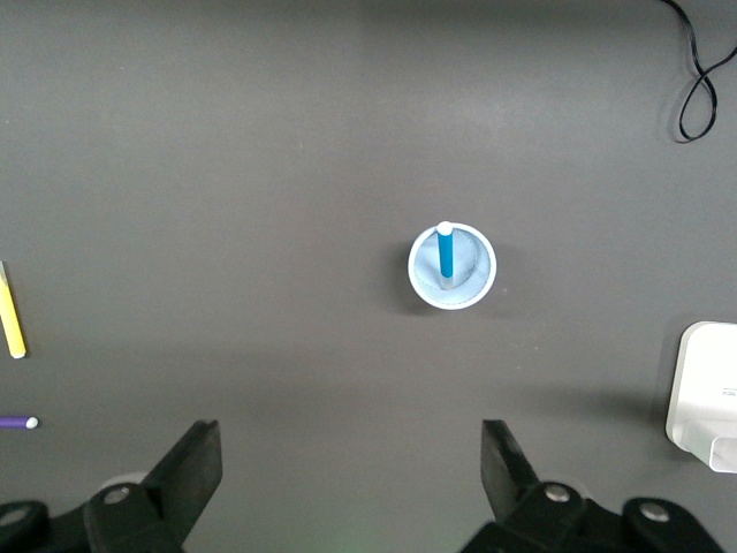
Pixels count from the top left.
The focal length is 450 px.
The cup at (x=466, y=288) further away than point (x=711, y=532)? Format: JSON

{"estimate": false}

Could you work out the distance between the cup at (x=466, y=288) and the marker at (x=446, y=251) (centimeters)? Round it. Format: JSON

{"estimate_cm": 7}

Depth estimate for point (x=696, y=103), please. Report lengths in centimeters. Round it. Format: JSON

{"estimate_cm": 51}

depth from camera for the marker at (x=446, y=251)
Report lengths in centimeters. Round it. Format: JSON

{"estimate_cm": 47}

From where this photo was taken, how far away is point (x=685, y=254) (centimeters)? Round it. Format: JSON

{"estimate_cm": 54}

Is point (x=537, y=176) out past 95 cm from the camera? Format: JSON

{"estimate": false}

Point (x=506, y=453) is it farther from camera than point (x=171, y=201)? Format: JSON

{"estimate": false}

